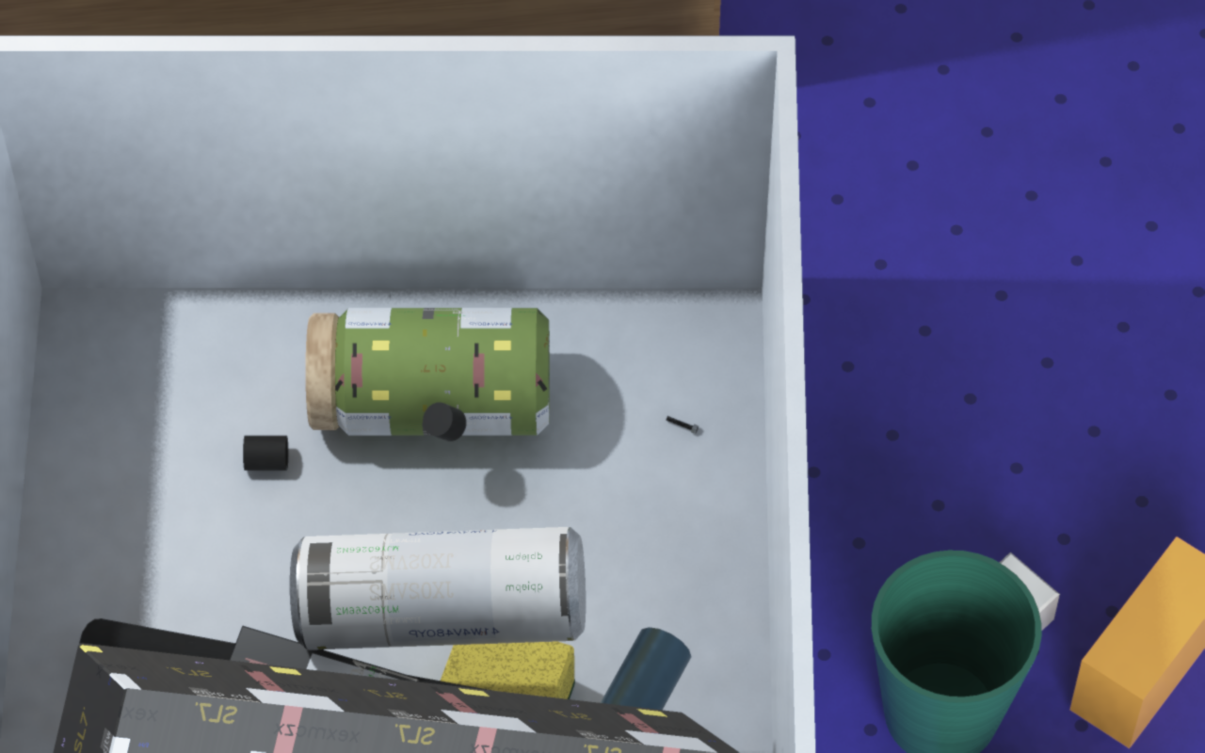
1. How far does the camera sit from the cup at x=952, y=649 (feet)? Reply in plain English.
The depth is 6.1 feet.
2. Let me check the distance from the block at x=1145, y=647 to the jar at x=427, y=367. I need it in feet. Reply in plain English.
About 1.3 feet.
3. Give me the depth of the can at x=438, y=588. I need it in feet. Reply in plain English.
Close to 5.6 feet.
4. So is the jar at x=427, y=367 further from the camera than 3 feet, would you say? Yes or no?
yes
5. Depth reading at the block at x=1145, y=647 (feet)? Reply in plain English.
The block at x=1145, y=647 sits about 5.9 feet away.
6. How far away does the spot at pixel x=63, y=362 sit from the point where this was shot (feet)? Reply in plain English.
It's roughly 6.4 feet from the lens.
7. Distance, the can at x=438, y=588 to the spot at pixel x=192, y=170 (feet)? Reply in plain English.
roughly 1.0 feet
